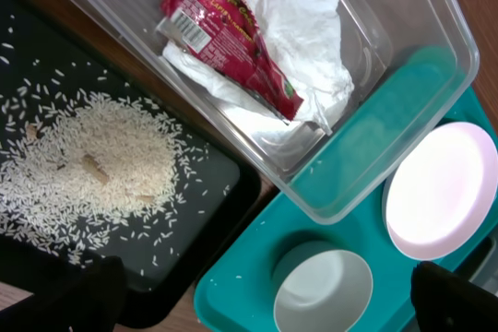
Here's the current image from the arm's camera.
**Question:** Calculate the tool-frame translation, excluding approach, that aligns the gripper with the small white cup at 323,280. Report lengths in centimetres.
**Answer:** right by 6.6cm / down by 21.7cm

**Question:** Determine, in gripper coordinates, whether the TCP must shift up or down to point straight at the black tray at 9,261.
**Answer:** down

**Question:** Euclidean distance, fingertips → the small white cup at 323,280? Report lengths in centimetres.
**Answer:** 30.2cm

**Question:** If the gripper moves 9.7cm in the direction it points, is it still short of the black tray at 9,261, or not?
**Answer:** yes

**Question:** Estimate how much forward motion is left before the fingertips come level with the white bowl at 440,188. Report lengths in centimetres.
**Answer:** 27.2cm

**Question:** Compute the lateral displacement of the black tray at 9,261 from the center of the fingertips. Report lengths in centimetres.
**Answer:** left by 22.4cm

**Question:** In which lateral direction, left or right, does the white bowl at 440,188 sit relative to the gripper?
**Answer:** right

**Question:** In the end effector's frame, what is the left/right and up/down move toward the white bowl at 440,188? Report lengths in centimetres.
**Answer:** right by 22.5cm / down by 12.7cm

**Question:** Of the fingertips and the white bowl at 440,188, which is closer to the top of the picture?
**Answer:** the white bowl at 440,188

